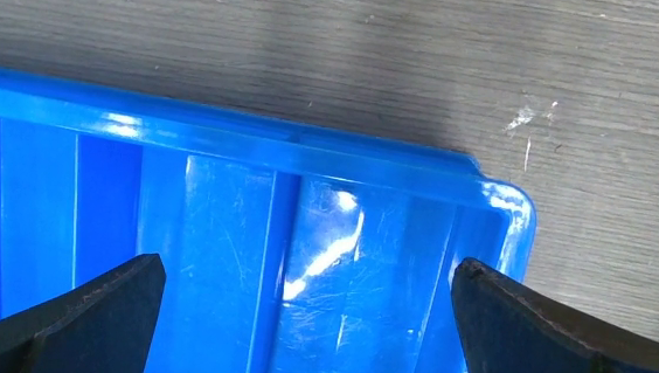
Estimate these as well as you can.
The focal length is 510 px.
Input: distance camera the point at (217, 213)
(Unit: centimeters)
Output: Looks like 26.3 centimeters.
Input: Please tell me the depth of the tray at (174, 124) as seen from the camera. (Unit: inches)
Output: I'd estimate 6.7 inches.
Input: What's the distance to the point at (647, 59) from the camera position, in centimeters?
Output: Roughly 22.8 centimeters from the viewpoint.
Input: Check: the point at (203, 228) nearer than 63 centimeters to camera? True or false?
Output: true
